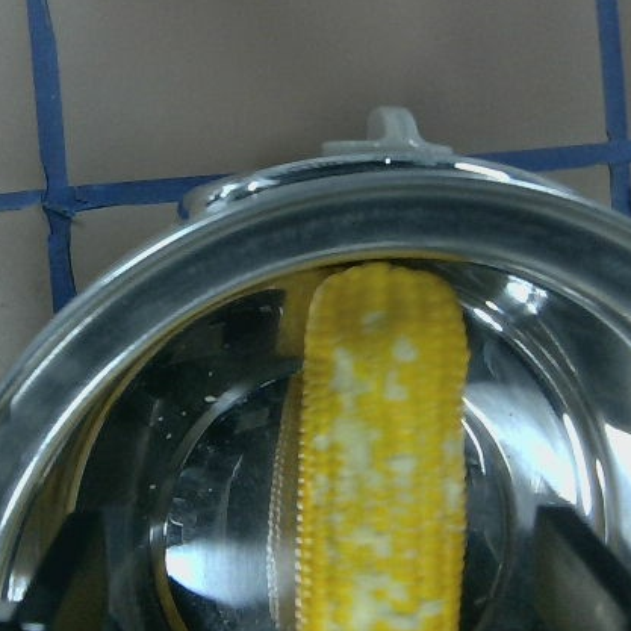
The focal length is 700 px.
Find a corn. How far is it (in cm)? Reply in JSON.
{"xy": [382, 438], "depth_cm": 20.7}
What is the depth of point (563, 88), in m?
0.305
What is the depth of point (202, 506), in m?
0.250
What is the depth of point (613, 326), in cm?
19.1
